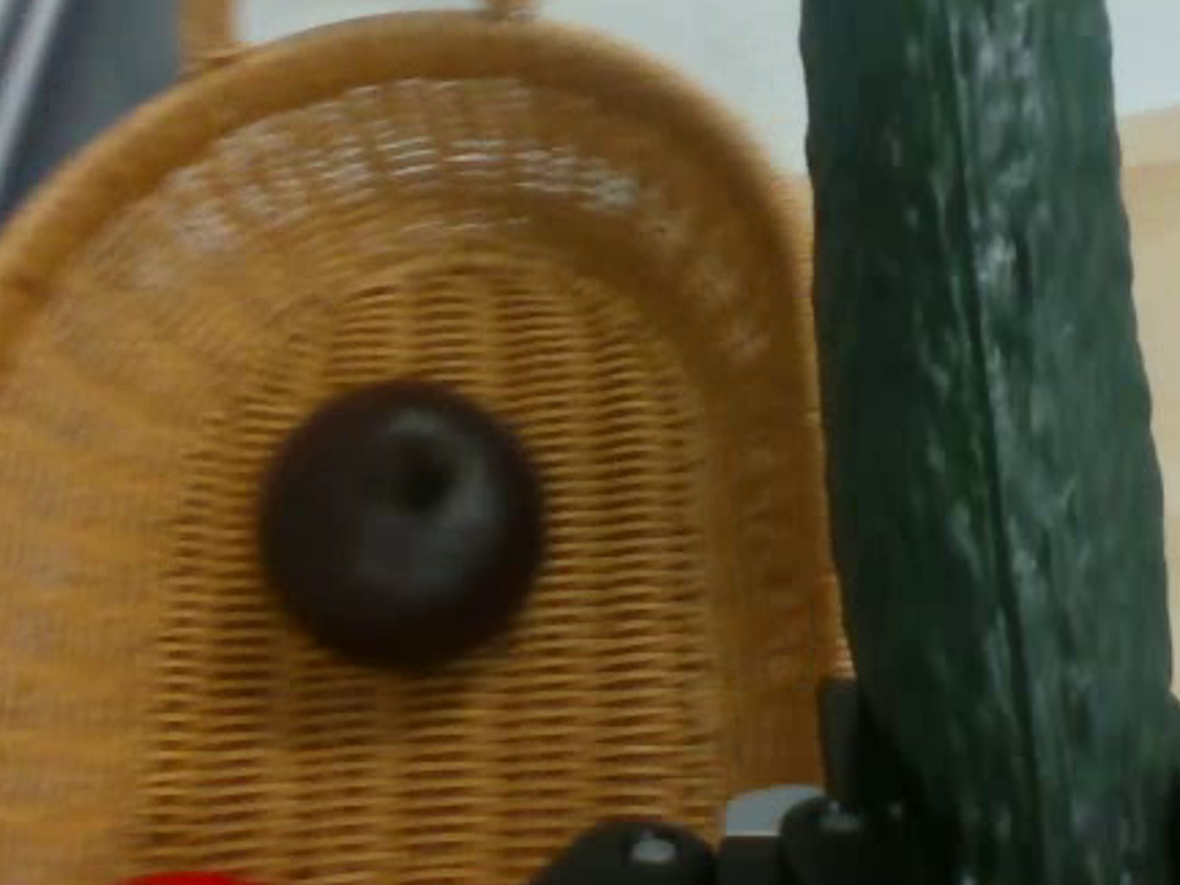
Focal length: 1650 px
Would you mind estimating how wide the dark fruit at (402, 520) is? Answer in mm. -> 73
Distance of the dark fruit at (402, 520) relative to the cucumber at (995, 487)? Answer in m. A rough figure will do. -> 0.31
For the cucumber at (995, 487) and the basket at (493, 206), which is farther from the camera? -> basket
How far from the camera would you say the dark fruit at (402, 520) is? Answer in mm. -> 435
